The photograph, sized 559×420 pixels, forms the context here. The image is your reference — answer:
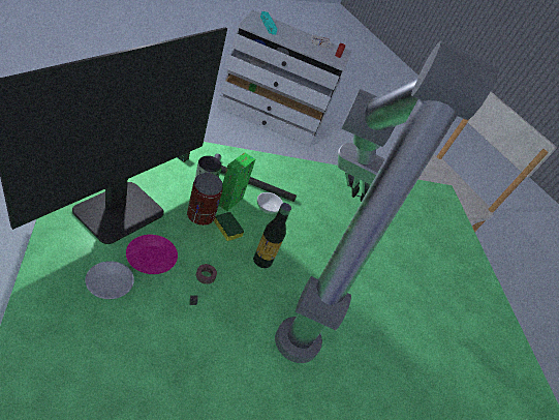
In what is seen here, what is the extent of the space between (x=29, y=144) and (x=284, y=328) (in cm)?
73.2

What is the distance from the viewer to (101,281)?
114.4 centimetres

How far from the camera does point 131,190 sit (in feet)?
4.551

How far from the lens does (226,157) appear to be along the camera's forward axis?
1.648 meters

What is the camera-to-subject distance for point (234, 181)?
1377 mm

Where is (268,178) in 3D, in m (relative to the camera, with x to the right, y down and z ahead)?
(-0.041, -0.110, 1.636)

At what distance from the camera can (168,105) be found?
3.932 ft

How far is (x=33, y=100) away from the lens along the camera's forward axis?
877 mm

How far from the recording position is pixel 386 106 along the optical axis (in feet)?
3.027

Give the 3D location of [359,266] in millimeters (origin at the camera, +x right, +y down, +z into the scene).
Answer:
(168, 120, 965)

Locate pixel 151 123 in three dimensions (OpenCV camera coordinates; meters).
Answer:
(-0.332, -0.222, 1.189)

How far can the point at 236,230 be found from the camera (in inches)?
54.23

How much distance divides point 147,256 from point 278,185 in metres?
0.568

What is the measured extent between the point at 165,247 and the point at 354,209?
0.714 m

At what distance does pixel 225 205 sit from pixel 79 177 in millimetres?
476

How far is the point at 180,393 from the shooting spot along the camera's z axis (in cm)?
100.7
